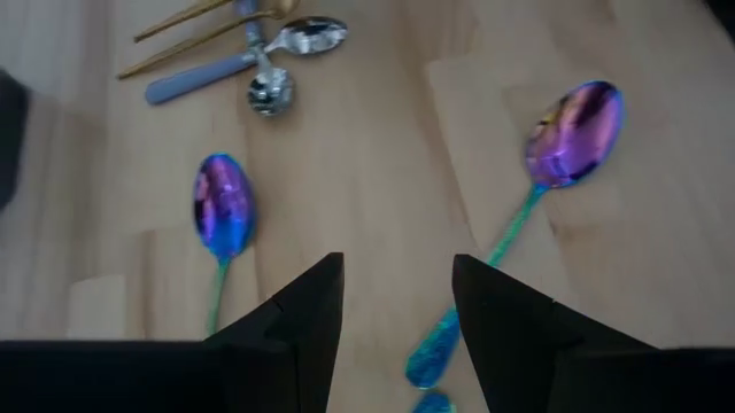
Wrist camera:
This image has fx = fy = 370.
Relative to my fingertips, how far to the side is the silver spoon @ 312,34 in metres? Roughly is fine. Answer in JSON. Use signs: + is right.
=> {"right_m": -0.05}
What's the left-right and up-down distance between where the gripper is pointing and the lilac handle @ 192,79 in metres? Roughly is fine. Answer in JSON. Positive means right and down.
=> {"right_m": -0.15, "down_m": -0.05}
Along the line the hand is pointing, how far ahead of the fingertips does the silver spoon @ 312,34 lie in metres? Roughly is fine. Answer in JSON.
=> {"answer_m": 0.22}
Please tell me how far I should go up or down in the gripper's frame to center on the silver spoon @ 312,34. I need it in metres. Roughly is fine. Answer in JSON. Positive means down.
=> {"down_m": -0.08}
